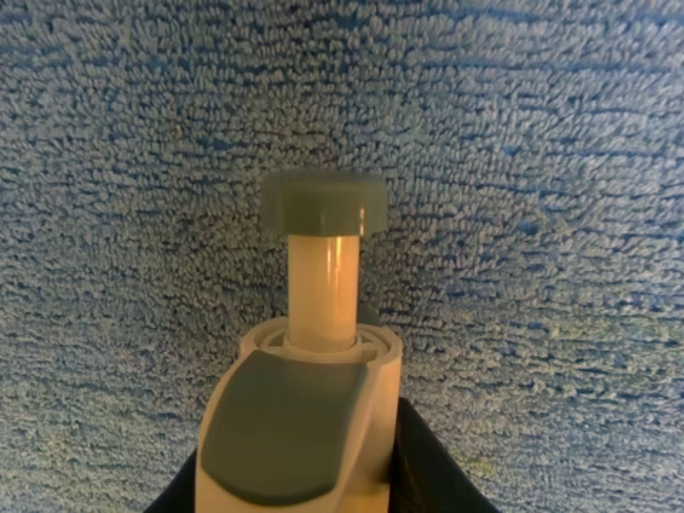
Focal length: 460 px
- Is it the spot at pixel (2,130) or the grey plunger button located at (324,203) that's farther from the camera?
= spot at pixel (2,130)
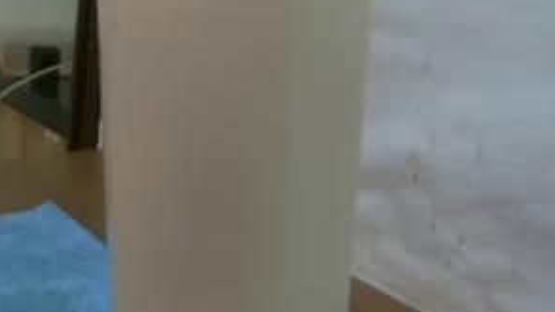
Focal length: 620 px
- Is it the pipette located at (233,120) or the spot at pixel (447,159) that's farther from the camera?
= spot at pixel (447,159)
